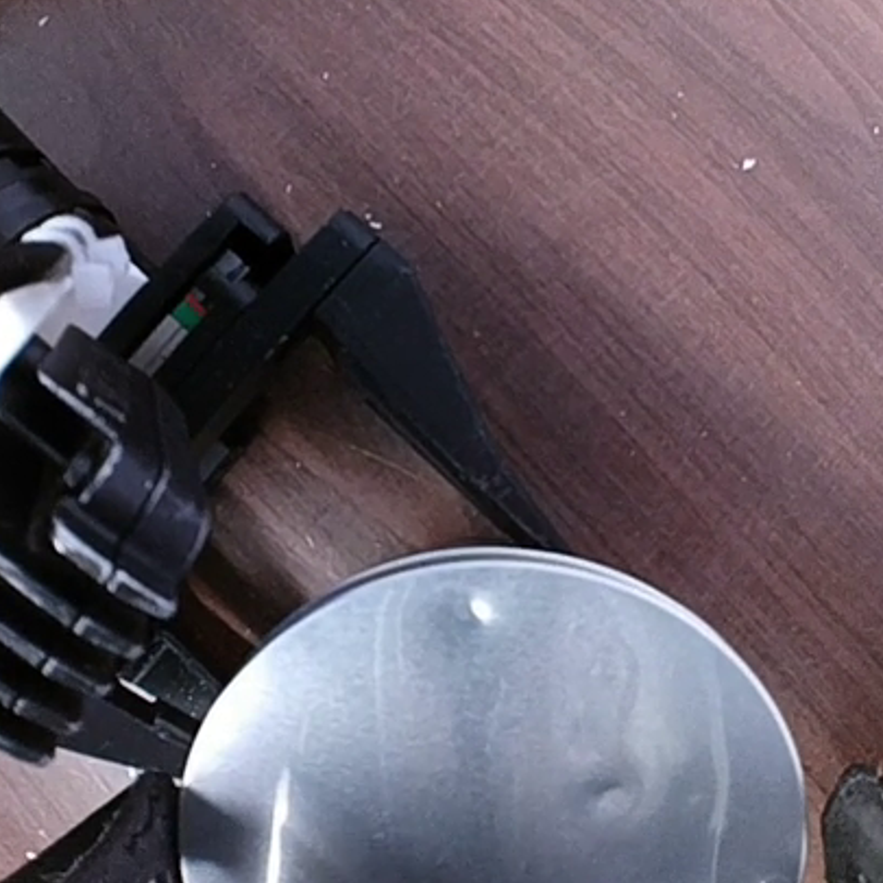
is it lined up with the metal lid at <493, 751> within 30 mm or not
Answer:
yes
